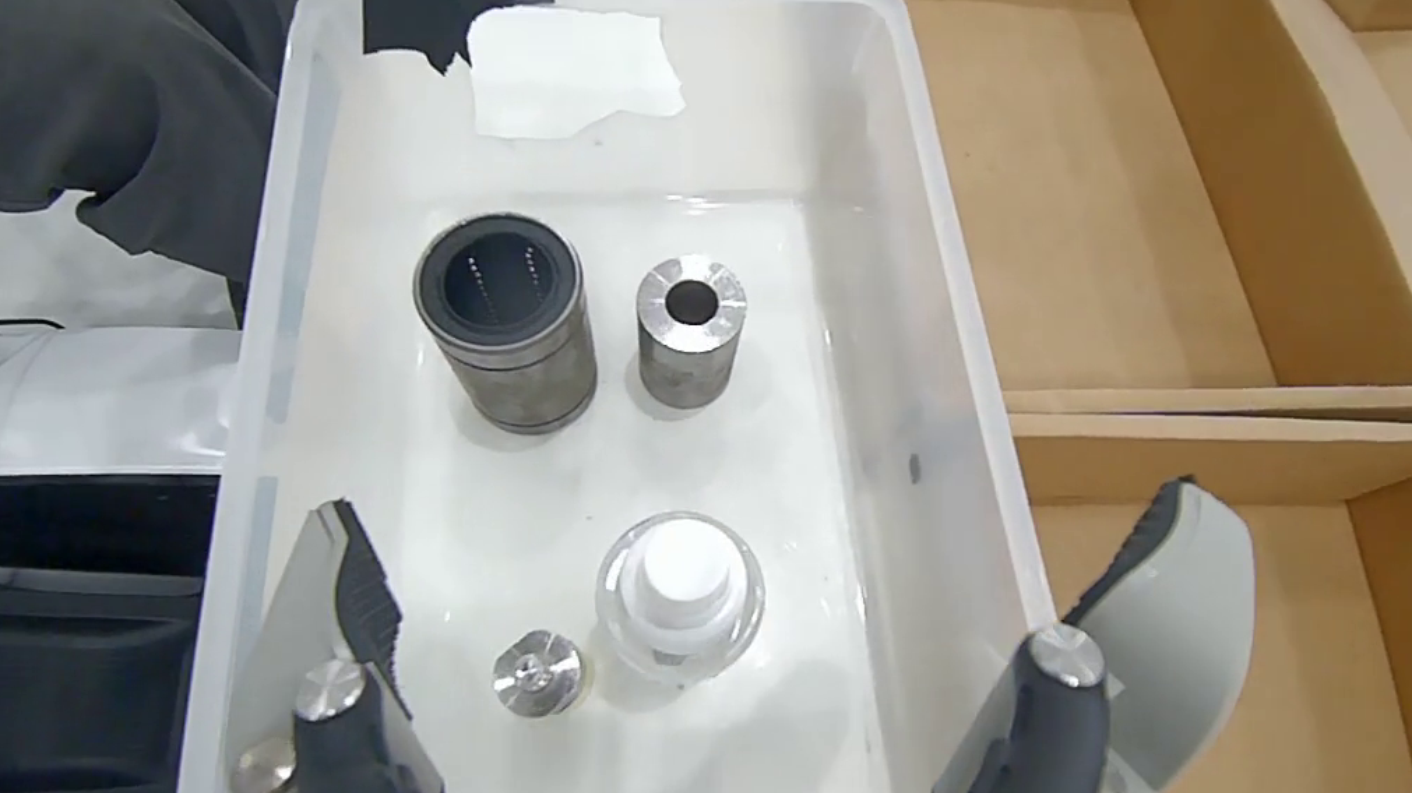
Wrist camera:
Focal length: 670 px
the smaller steel cylinder or the boxes farther away: boxes
true length of the smaller steel cylinder (m): 0.060
the smaller steel cylinder width estimate (m): 0.035
line length the small metal knob @ (538,675) to the smaller steel cylinder @ (692,331) (m): 0.120
